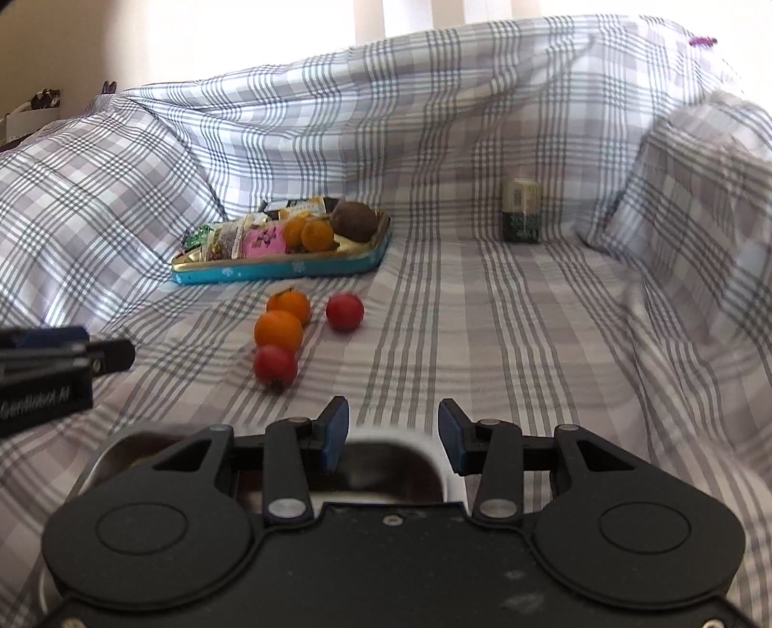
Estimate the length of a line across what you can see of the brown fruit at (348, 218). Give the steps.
Real span ≈ 6.2 cm
Edges: (331, 213), (377, 228)
Apparent span = √((377 - 331)² + (228 - 213)²) = 48 px
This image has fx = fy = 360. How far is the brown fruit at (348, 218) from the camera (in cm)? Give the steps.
Distance = focal length × real span / apparent span = 360 × 6.2 / 48 = 46.5 cm
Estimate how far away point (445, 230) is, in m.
0.534
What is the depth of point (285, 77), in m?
0.449
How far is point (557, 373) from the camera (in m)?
0.244
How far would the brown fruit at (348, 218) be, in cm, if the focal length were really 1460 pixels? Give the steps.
Distance = focal length × real span / apparent span = 1460 × 6.2 / 48 = 188.6 cm
